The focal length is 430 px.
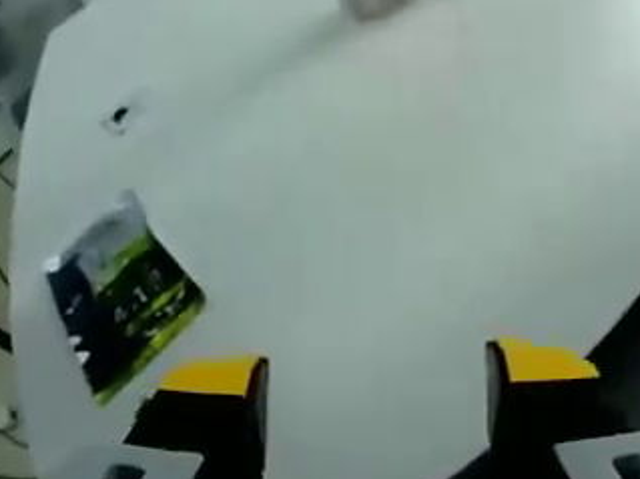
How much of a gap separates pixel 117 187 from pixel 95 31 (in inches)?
21.01

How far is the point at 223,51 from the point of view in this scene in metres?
0.456

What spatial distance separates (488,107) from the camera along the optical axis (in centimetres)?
29.4

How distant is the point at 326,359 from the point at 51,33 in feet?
3.502

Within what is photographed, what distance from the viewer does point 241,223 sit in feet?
0.994

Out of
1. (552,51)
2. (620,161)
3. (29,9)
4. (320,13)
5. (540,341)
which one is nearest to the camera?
(540,341)

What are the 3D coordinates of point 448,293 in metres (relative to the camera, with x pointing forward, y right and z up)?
(0.232, 0.071, -0.032)

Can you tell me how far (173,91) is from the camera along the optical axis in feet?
1.442

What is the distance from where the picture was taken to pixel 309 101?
1.170ft

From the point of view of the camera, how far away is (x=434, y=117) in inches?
12.01

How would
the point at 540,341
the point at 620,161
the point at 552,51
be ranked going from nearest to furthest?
the point at 540,341
the point at 620,161
the point at 552,51

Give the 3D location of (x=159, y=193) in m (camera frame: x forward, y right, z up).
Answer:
(0.348, -0.139, 0.035)

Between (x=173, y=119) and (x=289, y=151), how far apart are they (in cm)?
15.6

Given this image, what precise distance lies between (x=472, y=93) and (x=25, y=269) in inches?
17.67

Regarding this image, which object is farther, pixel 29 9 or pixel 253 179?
pixel 29 9

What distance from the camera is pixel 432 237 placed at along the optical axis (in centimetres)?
25.3

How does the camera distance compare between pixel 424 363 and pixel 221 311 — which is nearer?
pixel 424 363

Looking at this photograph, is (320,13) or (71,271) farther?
(320,13)

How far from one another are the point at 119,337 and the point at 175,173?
152 millimetres

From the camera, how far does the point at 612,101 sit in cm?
25.9

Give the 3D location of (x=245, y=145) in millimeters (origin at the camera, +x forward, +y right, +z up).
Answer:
(348, -63, 77)

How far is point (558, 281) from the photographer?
0.212 metres

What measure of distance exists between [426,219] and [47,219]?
0.375 metres
